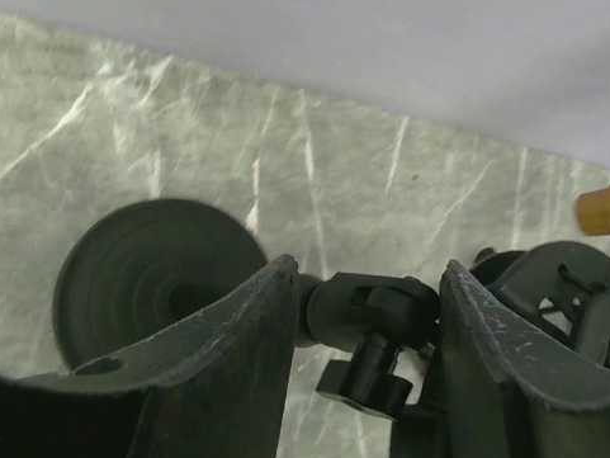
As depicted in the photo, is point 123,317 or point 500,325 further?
point 123,317

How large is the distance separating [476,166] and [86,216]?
0.300 metres

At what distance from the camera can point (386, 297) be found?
149 millimetres

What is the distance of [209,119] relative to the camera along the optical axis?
0.328 meters

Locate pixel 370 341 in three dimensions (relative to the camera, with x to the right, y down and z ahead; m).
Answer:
(0.018, 0.030, 0.148)

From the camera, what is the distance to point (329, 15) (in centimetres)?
28.4

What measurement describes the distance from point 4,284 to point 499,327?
9.50 inches

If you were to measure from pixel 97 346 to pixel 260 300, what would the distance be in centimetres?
18.3

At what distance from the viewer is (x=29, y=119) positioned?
0.917 feet

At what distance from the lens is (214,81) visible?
331 mm

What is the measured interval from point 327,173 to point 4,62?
7.25 inches

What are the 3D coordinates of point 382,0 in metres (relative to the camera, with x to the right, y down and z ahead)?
(0.039, -0.116, 0.269)

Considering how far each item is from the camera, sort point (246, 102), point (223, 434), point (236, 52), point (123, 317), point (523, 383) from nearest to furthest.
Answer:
1. point (523, 383)
2. point (223, 434)
3. point (123, 317)
4. point (236, 52)
5. point (246, 102)

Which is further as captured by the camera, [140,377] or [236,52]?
[236,52]

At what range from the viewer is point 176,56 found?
0.320 metres

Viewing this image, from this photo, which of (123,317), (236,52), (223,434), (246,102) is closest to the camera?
(223,434)

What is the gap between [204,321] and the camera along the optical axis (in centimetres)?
10.1

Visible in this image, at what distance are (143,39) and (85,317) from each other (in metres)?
0.147

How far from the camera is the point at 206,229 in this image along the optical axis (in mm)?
302

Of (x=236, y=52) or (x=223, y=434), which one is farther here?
(x=236, y=52)

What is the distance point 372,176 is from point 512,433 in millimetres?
331

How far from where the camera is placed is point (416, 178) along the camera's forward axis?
1.341 ft

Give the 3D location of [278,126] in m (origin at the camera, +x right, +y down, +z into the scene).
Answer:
(-0.016, -0.065, 0.351)
